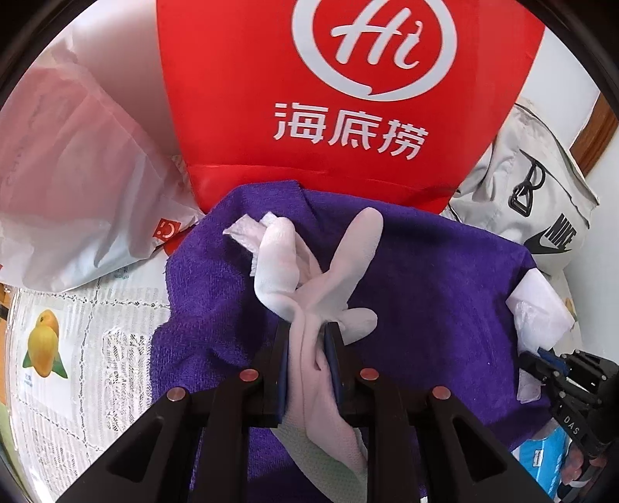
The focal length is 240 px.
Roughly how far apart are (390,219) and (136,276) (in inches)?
8.16

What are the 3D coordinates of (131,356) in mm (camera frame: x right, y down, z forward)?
(-124, 62, 127)

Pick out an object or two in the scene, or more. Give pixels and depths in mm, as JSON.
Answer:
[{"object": "white glove", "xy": [310, 294], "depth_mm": 124}]

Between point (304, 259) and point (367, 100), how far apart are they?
10.2 cm

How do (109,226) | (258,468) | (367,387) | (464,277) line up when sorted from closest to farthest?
(367,387) < (258,468) < (109,226) < (464,277)

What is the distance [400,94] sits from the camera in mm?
98

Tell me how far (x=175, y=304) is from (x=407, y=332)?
15.8cm

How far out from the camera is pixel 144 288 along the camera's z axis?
0.496 ft

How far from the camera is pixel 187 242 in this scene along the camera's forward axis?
132mm

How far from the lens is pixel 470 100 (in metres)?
0.091

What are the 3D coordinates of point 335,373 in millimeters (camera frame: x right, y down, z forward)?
(11, 40, 84)

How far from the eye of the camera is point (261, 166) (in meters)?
0.152

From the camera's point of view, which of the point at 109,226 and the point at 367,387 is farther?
the point at 109,226

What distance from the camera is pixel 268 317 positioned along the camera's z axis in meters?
0.149

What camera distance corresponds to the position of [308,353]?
0.103 metres

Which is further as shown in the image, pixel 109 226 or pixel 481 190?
pixel 481 190

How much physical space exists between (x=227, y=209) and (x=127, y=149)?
0.086 meters

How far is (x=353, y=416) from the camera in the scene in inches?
2.64
